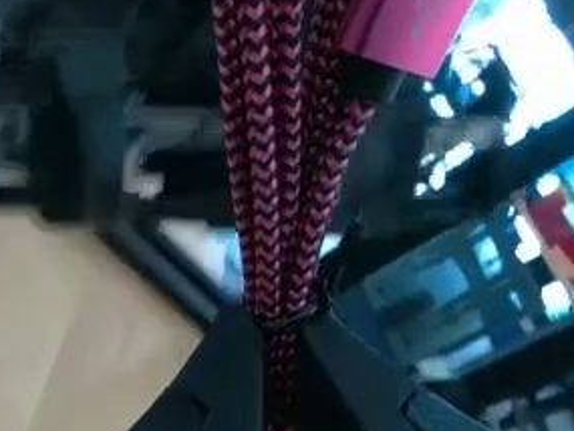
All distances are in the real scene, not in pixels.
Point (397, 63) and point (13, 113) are 148 millimetres apart.
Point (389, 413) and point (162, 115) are 157 millimetres apart.
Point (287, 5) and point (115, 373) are 540 millimetres apart.
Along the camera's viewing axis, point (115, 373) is 575 millimetres out.
